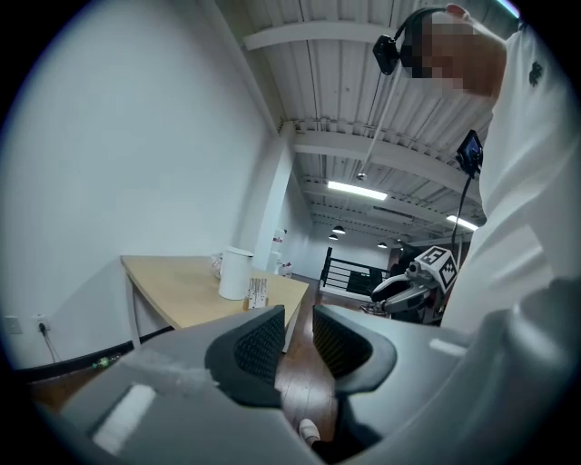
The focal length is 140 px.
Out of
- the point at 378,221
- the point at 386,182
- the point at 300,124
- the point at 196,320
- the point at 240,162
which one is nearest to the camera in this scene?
the point at 196,320

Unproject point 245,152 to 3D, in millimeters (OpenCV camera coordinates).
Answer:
(-497, -868, 1306)

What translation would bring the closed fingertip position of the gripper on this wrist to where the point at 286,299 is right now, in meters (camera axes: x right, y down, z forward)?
(-0.039, 0.324, 0.623)

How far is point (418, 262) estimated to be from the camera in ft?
0.797

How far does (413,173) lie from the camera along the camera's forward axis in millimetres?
1635

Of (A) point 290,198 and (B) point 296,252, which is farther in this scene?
(B) point 296,252

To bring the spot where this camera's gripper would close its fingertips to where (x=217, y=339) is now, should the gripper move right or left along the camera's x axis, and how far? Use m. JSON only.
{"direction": "left", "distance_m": 0.046}

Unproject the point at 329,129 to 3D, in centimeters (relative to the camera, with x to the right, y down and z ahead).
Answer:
(61.3, -167.1, 186.1)

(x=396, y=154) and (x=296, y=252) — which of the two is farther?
(x=296, y=252)

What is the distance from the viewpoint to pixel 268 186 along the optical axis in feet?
5.327

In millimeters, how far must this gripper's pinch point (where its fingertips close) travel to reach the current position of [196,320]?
450

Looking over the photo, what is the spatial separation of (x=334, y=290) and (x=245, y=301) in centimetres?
348.1

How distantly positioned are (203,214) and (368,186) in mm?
3390

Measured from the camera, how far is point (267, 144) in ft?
5.327

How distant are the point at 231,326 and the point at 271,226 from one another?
5.945 ft

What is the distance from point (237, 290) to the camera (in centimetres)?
57.5

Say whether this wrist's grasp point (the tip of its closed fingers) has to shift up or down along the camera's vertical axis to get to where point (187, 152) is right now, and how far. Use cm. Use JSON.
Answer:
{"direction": "up", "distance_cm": 62.9}

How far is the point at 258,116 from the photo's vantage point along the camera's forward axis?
50.80 inches

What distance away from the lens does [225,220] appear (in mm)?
1306

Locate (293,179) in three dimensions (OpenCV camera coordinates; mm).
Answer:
(41, -1235, 3032)

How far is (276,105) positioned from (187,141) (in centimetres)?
135.8

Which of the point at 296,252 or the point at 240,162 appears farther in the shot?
the point at 296,252

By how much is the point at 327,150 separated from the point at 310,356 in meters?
2.698

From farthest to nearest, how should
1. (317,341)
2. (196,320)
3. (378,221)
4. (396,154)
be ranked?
(378,221)
(396,154)
(196,320)
(317,341)

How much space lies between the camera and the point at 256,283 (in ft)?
1.786

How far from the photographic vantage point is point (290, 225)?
11.167 ft

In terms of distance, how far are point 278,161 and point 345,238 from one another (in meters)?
3.575
